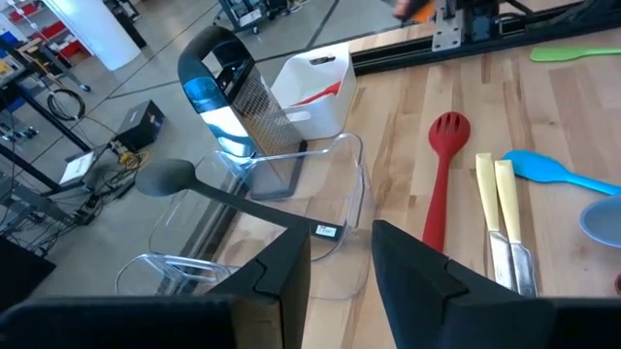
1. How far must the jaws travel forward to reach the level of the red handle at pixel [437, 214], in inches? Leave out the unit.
9.2
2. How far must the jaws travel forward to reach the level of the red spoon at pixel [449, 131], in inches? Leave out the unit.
13.5
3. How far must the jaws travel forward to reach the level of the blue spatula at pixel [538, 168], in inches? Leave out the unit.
9.6
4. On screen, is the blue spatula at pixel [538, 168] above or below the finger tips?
above
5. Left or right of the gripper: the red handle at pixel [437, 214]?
right
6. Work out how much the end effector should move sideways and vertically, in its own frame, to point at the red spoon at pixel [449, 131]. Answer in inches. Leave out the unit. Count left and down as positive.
[-7.1, 1.4]
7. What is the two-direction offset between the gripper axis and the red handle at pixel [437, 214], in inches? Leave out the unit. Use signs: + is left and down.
[-5.2, 4.3]
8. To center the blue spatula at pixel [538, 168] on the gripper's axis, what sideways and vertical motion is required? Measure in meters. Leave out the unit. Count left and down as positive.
[-0.246, 0.056]
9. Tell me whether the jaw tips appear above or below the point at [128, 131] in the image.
below
